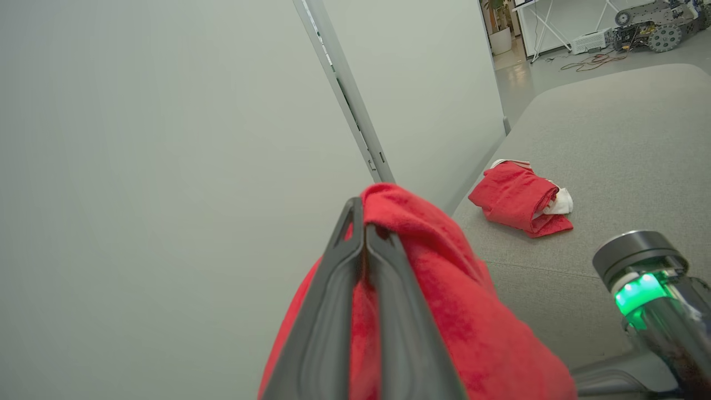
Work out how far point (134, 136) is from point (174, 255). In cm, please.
20.9 cm

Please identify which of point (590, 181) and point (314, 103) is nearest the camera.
Point (590, 181)

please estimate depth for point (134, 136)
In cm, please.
42.3 cm

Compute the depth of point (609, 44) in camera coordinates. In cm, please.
231.8 cm

